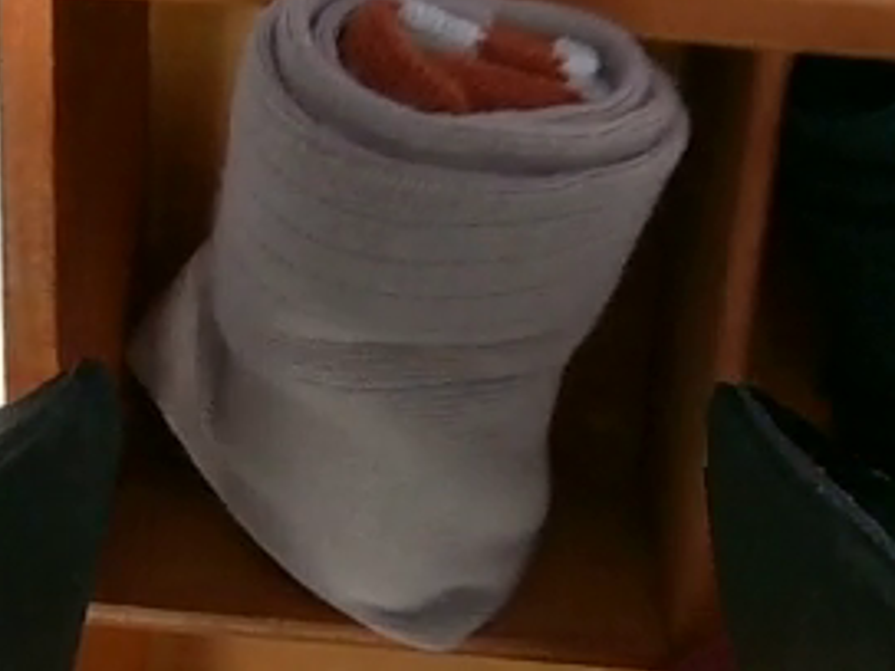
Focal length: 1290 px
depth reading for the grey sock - 15cm
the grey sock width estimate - 4cm
